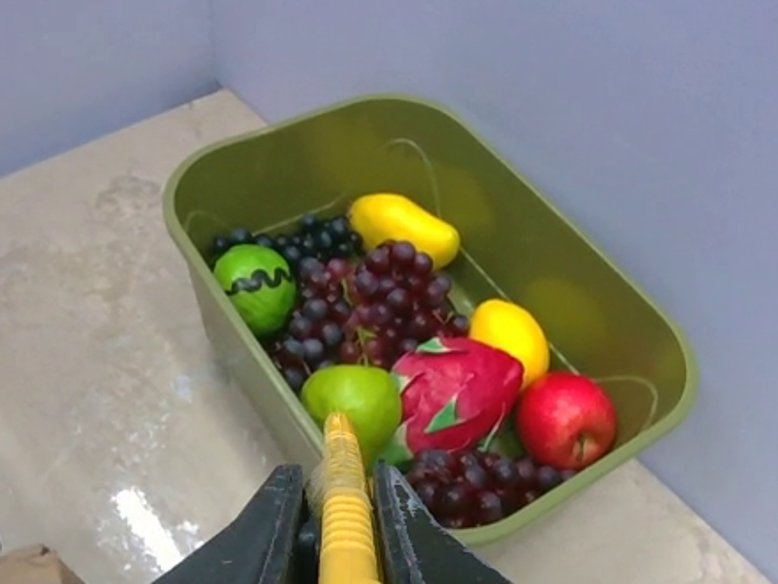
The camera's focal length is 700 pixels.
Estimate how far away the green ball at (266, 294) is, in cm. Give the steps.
Real span ≈ 7.6 cm
Edges: (235, 246), (285, 323)
Span in pixels = √((285 - 235)² + (323 - 246)²) = 92 px
Depth = focal length × real span / span in pixels = 700 × 7.6 / 92 = 57.8 cm
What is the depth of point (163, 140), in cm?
80.7
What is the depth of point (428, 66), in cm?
60.4
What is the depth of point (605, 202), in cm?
53.2
